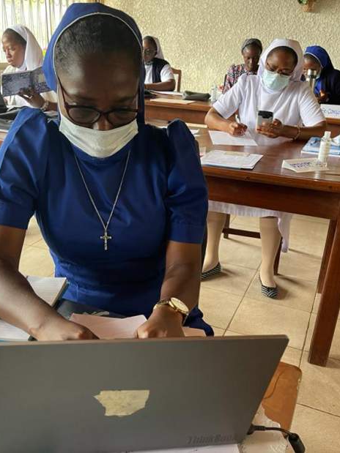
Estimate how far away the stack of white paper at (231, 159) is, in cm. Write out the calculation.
Edges: (201, 156), (258, 162)
Actual size ~ 24.5 cm
Size in pixels = sqrt((258 - 201)**2 + (162 - 156)**2) = 57 px
Focal length ~ 440 px
Distance from the camera = focal length * actual size / size in pixels = 440 * 24.5 / 57 = 189.1 cm
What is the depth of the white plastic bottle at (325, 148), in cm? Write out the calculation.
Edges: (327, 131), (321, 164)
Actual size ~ 14.5 cm
Size in pixels = sqrt((327 - 321)**2 + (164 - 131)**2) = 34 px
Distance from the camera = focal length * actual size / size in pixels = 440 * 14.5 / 34 = 187.6 cm
